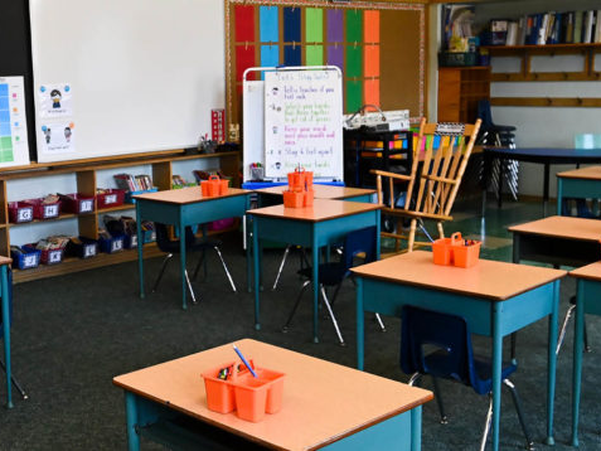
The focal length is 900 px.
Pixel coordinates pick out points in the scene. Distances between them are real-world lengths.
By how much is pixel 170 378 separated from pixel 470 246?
1.83m

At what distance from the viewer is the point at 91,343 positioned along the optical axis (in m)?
5.31

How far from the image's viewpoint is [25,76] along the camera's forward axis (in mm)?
6927

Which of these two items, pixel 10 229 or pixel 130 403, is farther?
pixel 10 229

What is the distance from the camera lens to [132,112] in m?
7.79

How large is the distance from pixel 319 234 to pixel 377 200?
1549 millimetres

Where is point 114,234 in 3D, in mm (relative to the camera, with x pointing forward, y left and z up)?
(7602, 1602, -82)

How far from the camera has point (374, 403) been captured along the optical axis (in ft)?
7.96

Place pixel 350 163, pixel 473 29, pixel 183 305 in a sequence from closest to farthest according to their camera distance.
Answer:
pixel 183 305, pixel 350 163, pixel 473 29

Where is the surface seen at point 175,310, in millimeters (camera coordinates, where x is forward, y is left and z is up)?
(6109, 855, -585)

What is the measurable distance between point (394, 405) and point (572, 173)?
502 cm

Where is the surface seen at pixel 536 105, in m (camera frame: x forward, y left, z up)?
(11.49, -2.86, 1.48)

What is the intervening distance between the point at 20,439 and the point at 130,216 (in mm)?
4365

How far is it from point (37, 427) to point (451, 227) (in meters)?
6.08

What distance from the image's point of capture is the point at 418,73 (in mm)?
10956

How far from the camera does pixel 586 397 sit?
14.9 ft

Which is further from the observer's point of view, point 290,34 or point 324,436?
point 290,34

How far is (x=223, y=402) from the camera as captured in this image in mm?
2308

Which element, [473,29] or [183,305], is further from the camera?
[473,29]

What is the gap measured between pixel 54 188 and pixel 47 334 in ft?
7.68

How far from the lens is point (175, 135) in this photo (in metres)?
8.23

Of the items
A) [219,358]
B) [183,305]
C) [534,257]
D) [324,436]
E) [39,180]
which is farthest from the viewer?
[39,180]

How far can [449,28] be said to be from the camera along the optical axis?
1120cm
